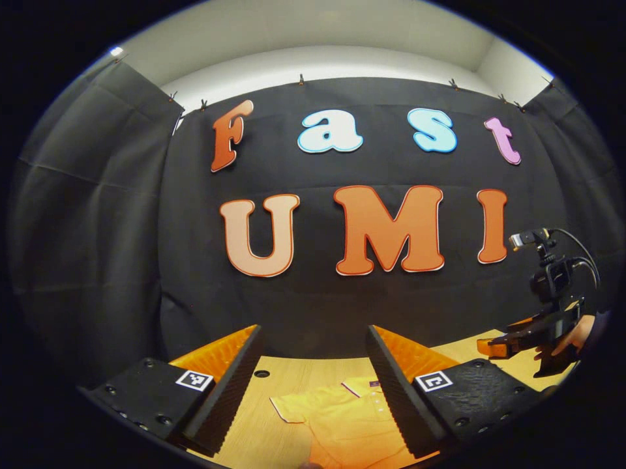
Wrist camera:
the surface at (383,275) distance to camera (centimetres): 64.9
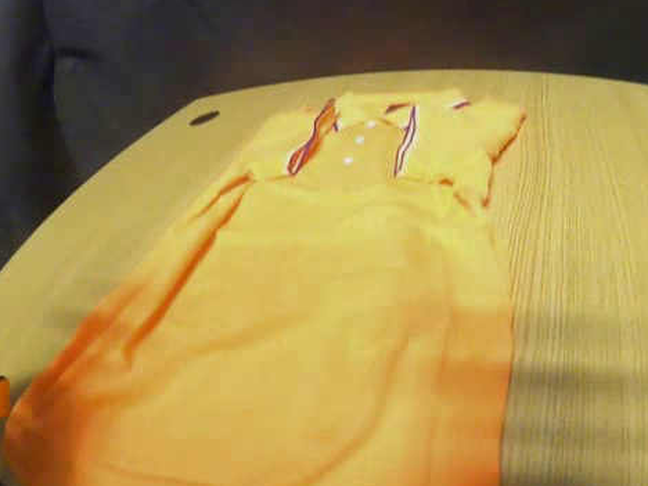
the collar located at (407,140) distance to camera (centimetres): 42.9
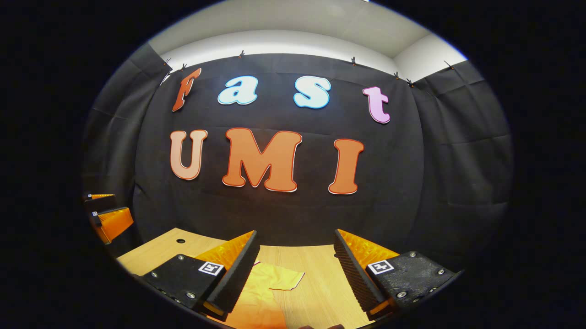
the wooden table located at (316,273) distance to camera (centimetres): 43.8
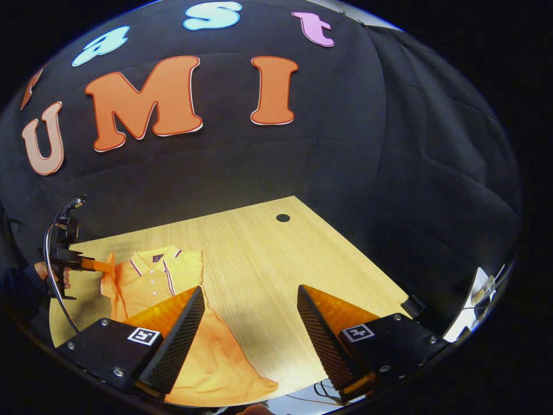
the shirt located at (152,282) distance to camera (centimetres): 37.7
